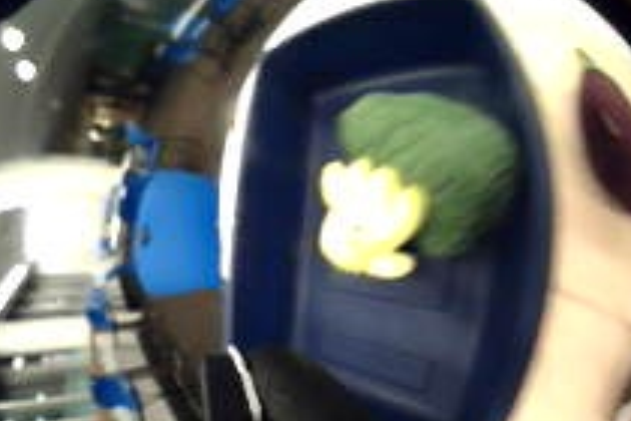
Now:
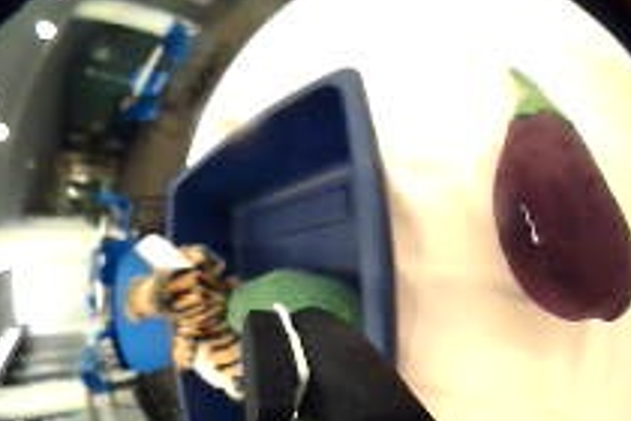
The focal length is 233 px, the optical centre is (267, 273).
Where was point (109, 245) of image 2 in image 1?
[131, 180]
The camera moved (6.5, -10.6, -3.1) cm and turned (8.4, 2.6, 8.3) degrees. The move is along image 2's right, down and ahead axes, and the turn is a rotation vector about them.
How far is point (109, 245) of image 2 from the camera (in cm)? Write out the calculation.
In image 1: (131, 180)
Lens distortion: too large to triangulate
Estimated depth ≈ 157.9 cm
